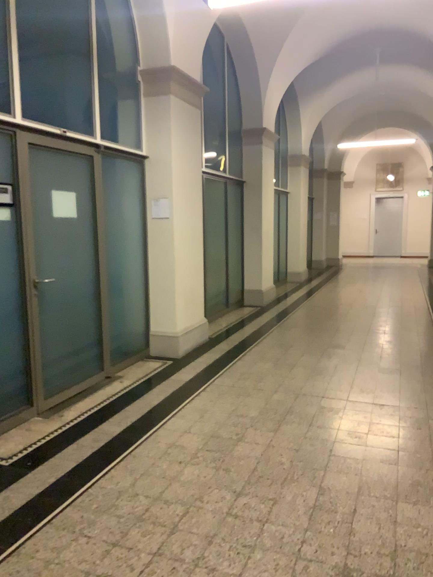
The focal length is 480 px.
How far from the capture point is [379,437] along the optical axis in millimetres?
3266

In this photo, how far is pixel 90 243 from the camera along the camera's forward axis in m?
4.40

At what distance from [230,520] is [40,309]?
2161 mm

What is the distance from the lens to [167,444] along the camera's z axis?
126 inches

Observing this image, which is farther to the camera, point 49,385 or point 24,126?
point 49,385

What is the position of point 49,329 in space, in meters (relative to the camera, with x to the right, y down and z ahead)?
(-1.32, 0.37, 3.85)

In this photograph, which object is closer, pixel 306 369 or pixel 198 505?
pixel 198 505

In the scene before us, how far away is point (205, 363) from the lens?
499cm

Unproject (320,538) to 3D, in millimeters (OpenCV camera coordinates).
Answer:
(487, 1194, 2244)

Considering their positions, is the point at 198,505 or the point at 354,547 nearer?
the point at 354,547

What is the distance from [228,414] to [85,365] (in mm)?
1487

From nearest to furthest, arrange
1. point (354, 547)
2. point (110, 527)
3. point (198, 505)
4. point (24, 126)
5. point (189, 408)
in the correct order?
point (354, 547), point (110, 527), point (198, 505), point (24, 126), point (189, 408)

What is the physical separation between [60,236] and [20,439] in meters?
1.61

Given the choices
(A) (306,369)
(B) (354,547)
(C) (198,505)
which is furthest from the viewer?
(A) (306,369)

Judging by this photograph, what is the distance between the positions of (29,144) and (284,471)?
2.87 metres

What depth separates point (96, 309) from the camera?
4.55 metres

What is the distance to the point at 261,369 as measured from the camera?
4.77 m

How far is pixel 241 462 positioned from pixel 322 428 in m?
0.76

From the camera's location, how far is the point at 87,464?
9.66 ft

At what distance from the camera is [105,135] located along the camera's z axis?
16.0 feet

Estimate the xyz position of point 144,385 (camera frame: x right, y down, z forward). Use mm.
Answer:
(-642, 931, 4348)

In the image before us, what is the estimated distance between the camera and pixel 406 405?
381cm

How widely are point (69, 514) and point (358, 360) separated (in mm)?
3338
